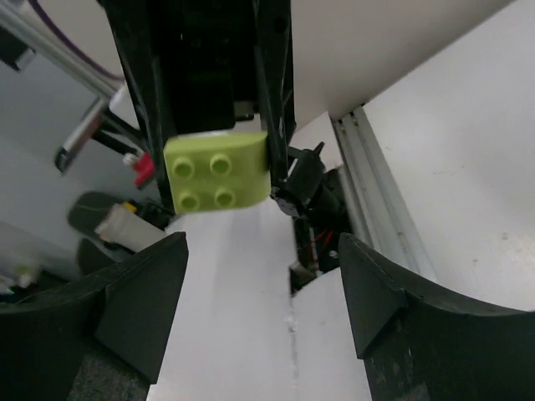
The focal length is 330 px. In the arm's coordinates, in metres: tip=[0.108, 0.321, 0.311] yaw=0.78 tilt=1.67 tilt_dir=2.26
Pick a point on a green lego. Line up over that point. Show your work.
Green lego: pixel (218, 171)
Spot straight below the gripper: (478, 397)
Error right in the image ≈ 0.003 m
Error up in the image ≈ 0.016 m
Image right, in the arm's axes = (cos(yaw), sin(yaw)) = (cos(0.78), sin(0.78)) = (0.711, 0.703)
Image up, in the arm's axes = (-sin(yaw), cos(yaw)) = (-0.703, 0.711)
Move = error right × image right + error up × image up = 0.003 × (0.711, 0.703) + 0.016 × (-0.703, 0.711) = (-0.009, 0.013) m
Goal = tip + move = (0.108, 0.321) + (-0.009, 0.013) = (0.099, 0.334) m
Distance to move = √((-0.009)² + 0.013²) = 0.016 m
Lined up before moving (within 0.02 m)? 0.016 < 0.02, so yes
